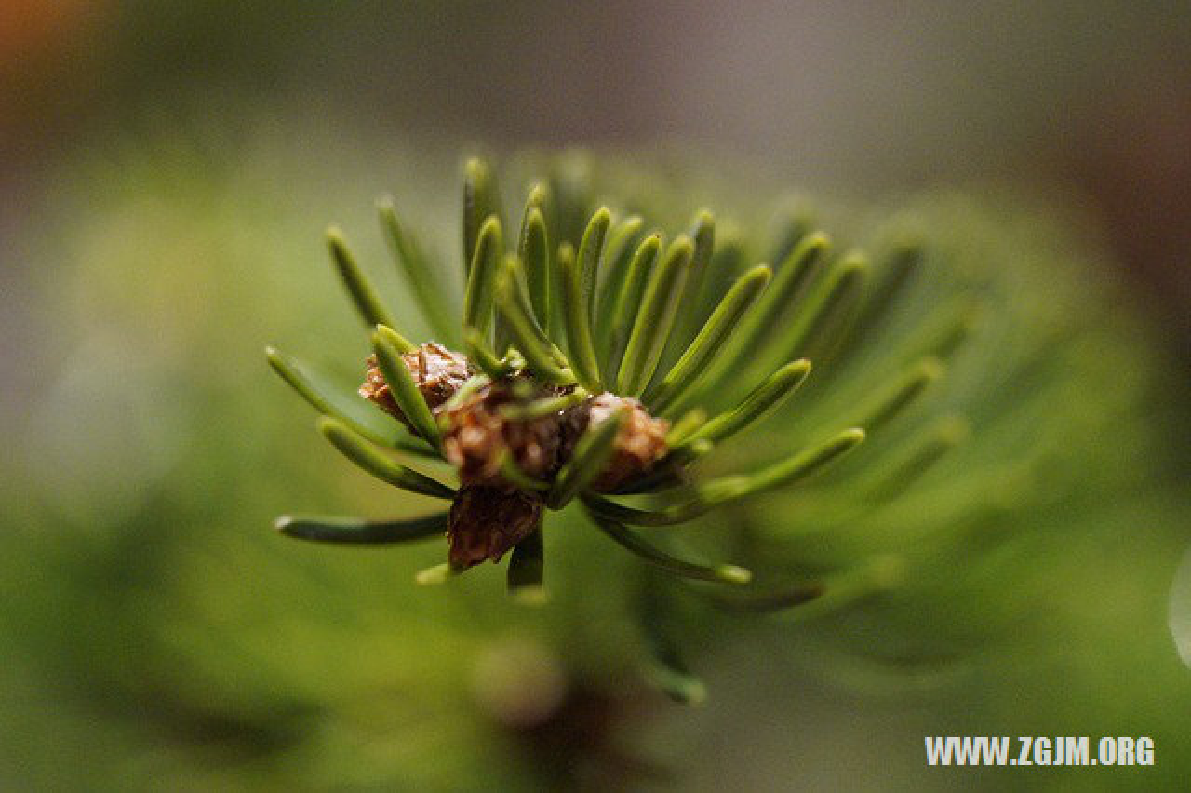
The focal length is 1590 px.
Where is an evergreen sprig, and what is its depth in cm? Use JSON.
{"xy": [626, 356], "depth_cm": 9.4}
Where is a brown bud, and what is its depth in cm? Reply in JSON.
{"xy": [503, 438], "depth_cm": 8.8}
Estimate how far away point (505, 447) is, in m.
0.088
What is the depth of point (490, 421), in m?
0.088
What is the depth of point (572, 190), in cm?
11.1
